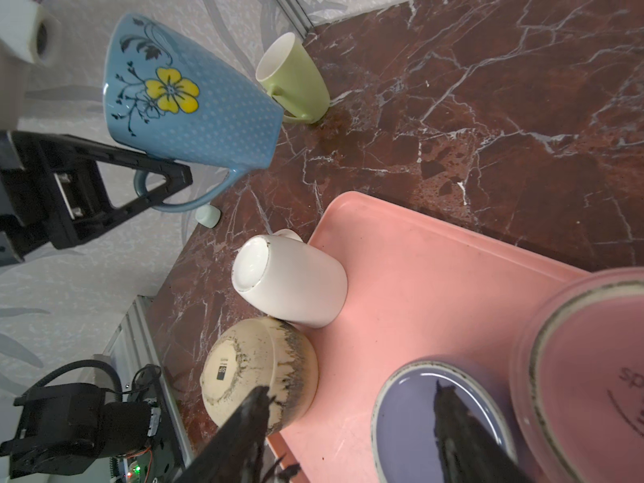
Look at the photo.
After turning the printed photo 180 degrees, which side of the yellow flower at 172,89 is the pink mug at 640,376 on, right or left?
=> left
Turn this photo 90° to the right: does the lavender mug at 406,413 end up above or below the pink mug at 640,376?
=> above
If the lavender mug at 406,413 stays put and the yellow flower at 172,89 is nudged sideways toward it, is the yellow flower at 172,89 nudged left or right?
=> right
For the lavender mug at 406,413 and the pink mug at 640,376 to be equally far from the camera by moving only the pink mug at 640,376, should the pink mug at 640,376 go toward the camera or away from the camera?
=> away from the camera
